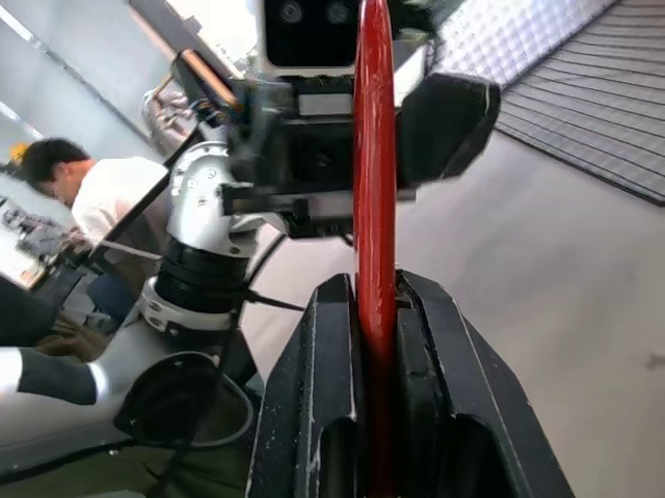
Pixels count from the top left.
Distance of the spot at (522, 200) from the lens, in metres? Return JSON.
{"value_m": 0.299}
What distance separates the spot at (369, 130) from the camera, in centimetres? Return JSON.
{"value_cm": 8.1}
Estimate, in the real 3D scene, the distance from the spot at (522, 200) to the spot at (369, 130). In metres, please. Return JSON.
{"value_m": 0.254}
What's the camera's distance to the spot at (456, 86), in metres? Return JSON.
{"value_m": 0.106}
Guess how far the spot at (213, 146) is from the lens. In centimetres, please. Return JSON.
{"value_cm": 27.0}
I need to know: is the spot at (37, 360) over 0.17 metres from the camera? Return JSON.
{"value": true}
